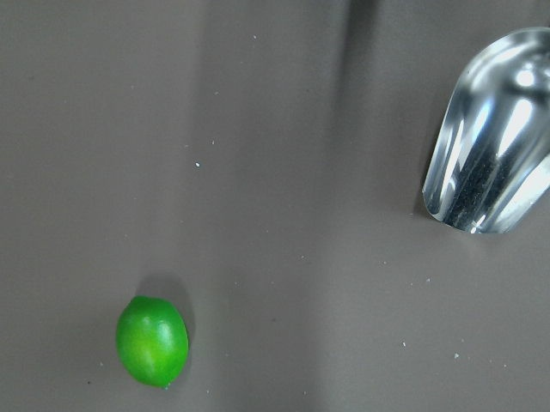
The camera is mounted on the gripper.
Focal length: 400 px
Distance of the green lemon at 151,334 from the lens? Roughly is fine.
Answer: Somewhere near 0.30 m.
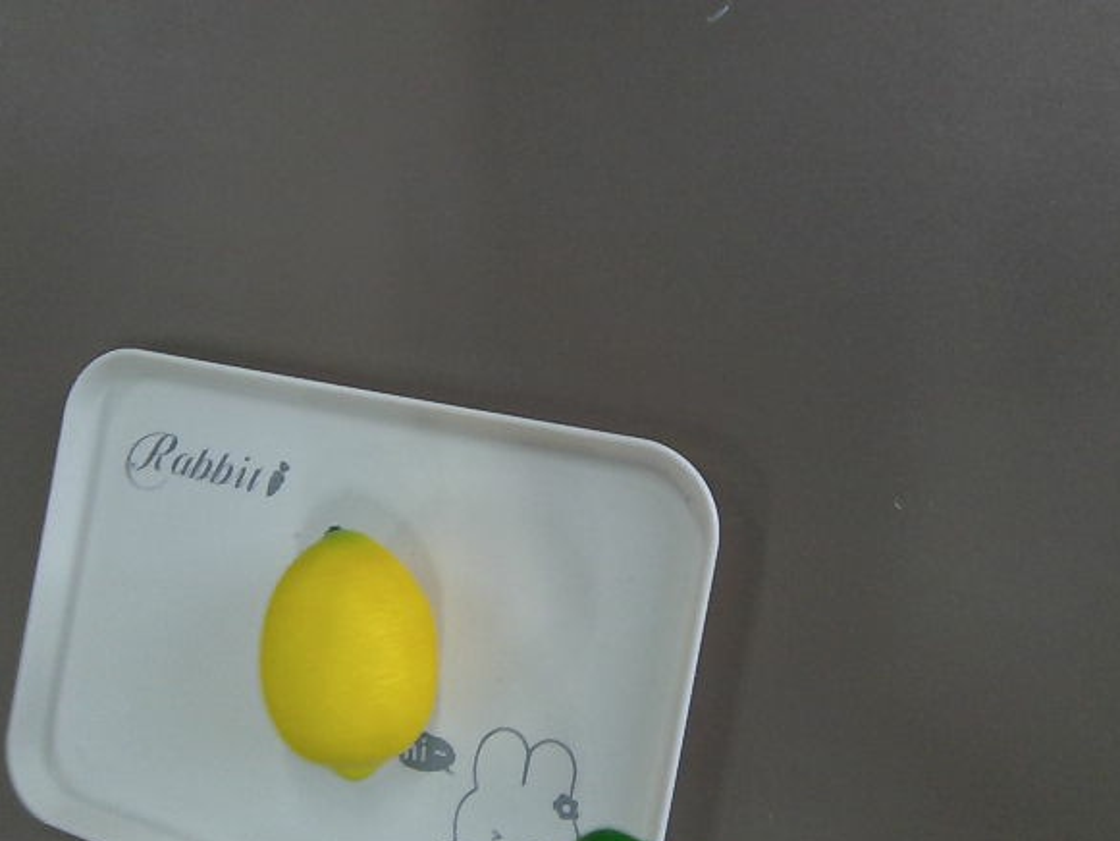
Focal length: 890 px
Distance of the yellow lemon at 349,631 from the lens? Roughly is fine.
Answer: Somewhere near 0.32 m.
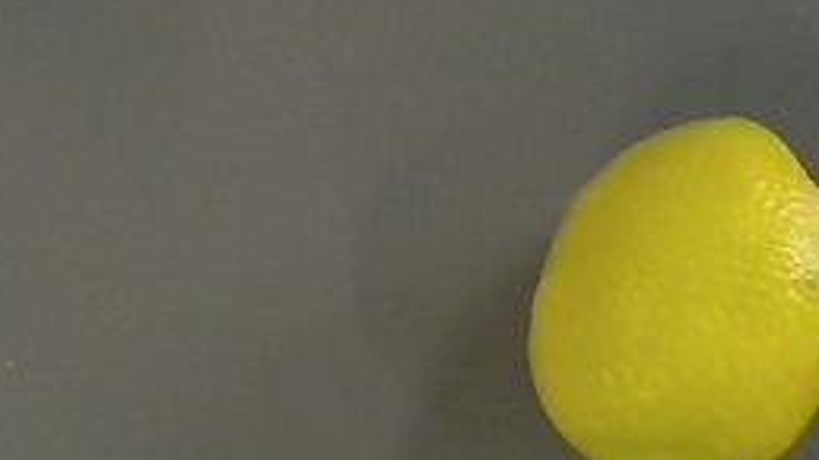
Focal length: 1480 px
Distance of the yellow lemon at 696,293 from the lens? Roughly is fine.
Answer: Somewhere near 0.32 m.
